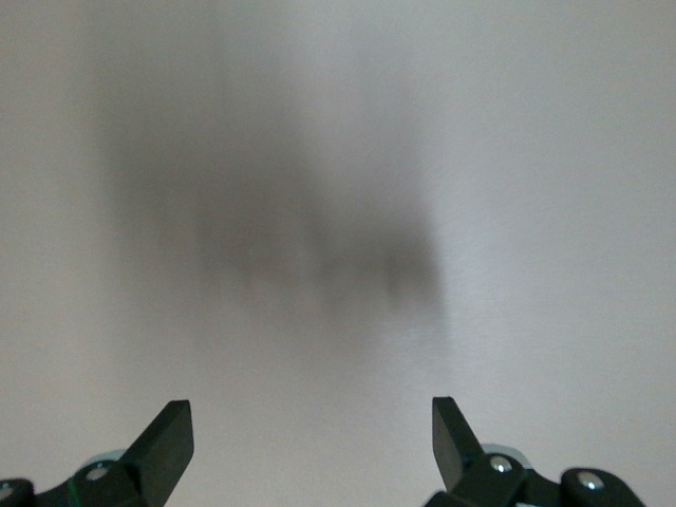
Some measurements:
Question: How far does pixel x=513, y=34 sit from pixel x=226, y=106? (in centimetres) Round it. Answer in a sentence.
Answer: I get 19 cm.

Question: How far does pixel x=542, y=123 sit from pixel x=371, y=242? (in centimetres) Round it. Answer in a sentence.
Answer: I get 13 cm.

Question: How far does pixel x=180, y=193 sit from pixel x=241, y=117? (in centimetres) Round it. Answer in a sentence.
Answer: I get 7 cm.

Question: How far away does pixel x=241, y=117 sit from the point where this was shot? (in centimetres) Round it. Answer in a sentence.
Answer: Its depth is about 28 cm.

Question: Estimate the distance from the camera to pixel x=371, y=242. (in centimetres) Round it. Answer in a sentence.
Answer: Pixel x=371, y=242 sits about 27 cm away.

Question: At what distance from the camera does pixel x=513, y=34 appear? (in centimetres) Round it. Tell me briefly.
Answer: 25 cm or so.

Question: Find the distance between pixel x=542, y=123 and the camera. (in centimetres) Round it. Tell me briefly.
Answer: Depth: 25 cm.

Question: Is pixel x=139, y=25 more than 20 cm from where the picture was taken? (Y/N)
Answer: Y.

